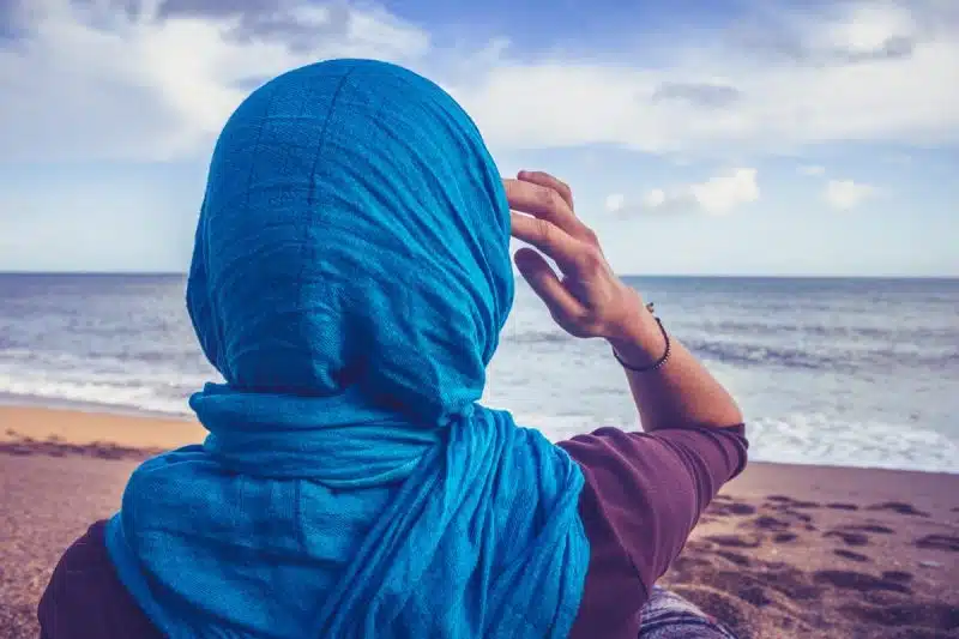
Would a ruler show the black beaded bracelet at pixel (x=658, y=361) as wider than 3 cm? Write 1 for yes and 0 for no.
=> 1
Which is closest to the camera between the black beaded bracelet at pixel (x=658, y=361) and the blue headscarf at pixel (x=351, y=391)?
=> blue headscarf
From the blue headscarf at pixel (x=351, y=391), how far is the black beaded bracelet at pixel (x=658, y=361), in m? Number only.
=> 0.383
